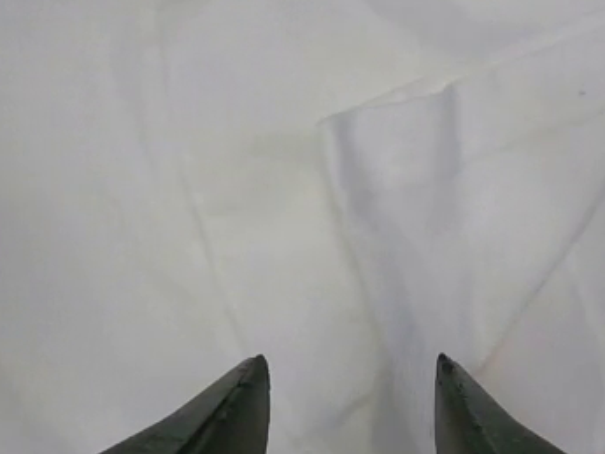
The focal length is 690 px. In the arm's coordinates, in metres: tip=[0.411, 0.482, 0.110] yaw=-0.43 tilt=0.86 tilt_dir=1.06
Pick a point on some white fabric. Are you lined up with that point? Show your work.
White fabric: at (337, 125)
Where the gripper would land if lowered straight down: (336, 342)
Offset right in the picture ~ 0.000 m
Offset up in the picture ~ 0.072 m
Picture right, in the arm's axes = (cos(yaw), sin(yaw)) = (cos(-0.43), sin(-0.43)) = (0.909, -0.417)
Picture up, in the arm's axes = (-sin(yaw), cos(yaw)) = (0.417, 0.909)
Move = offset right * picture right + offset up * picture up = 0.000 * (0.909, -0.417) + 0.072 * (0.417, 0.909) = (0.030, 0.065) m
New position = tip + move = (0.411, 0.482) + (0.030, 0.065) = (0.441, 0.547) m
Length of the move = sqrt(0.030**2 + 0.065**2) = 0.072 m
Lined up (within 0.02 m)? 0.072 >= 0.02, so no
